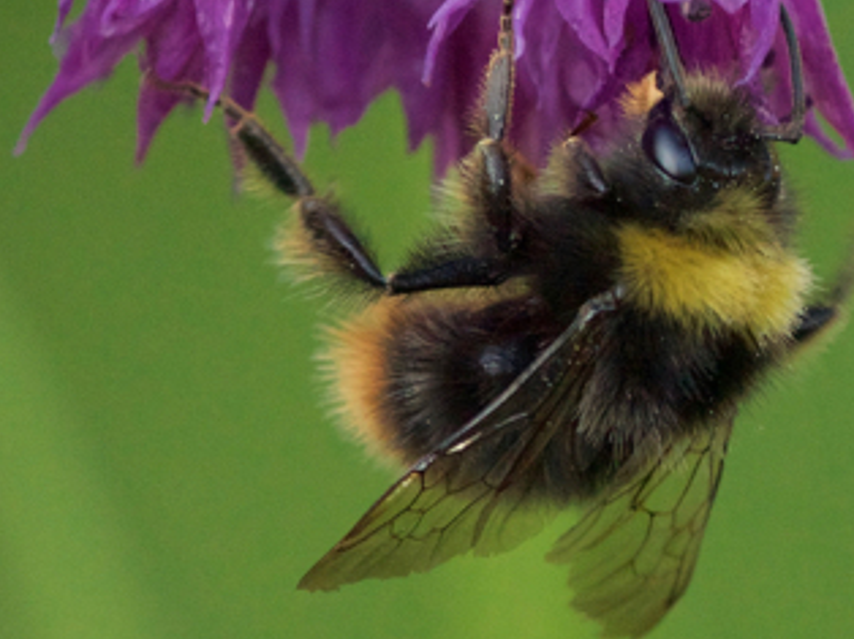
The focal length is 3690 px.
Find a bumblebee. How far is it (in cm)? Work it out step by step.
Location: (564, 333)
Edge pixels: (335, 588), (792, 28)
Apparent span = sqrt((792 - 335)^2 + (588 - 28)^2) = 723 px
True span ≈ 1.8 cm
Distance from the camera = focal length * true span / apparent span = 3690 * 1.8 / 723 = 9.2 cm
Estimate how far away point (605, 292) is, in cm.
9.2
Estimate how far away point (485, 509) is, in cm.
9.0
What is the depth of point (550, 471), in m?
0.092
